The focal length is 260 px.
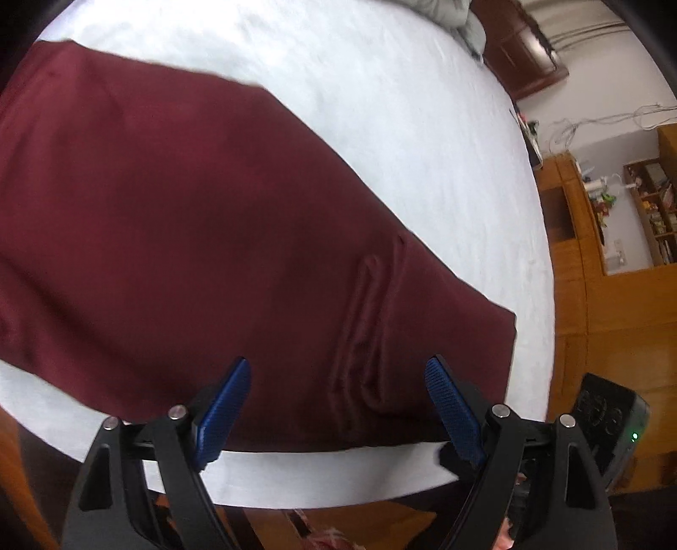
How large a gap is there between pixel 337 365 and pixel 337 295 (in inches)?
1.75

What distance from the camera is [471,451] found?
0.203ft

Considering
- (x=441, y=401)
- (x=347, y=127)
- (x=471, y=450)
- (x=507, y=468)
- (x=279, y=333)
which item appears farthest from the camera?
(x=347, y=127)

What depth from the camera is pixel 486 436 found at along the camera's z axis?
0.061 m

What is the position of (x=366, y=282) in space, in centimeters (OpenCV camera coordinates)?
(2.1, -0.3, 17.5)

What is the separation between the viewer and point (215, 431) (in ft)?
0.225

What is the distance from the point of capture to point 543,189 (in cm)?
134.2

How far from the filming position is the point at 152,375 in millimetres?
100

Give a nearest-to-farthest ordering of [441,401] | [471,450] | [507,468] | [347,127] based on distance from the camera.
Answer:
[507,468]
[471,450]
[441,401]
[347,127]

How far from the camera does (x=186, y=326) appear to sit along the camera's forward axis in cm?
11.3

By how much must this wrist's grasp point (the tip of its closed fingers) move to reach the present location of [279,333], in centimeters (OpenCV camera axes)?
(-3.2, -0.9, 1.1)

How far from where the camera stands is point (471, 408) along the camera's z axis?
0.072 m

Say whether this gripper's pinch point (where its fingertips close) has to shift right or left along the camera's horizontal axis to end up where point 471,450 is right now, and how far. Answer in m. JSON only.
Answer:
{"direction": "right", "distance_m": 0.043}

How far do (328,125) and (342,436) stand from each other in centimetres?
24.4

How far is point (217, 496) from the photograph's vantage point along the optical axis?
0.356ft

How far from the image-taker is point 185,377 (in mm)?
110

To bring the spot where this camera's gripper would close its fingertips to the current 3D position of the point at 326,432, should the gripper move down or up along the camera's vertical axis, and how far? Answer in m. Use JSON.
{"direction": "down", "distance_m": 0.061}

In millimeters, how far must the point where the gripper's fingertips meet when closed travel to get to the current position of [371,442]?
98

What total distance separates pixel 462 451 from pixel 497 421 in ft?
0.055

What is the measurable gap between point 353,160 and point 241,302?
14.9 centimetres

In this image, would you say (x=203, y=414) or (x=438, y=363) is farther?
(x=438, y=363)

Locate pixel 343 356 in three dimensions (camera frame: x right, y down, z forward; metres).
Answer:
(0.005, 0.044, 0.161)

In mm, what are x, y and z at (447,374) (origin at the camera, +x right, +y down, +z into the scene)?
(45, 36, 95)

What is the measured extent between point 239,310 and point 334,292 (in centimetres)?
6.1

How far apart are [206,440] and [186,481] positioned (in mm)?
23

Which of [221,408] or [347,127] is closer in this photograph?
[221,408]
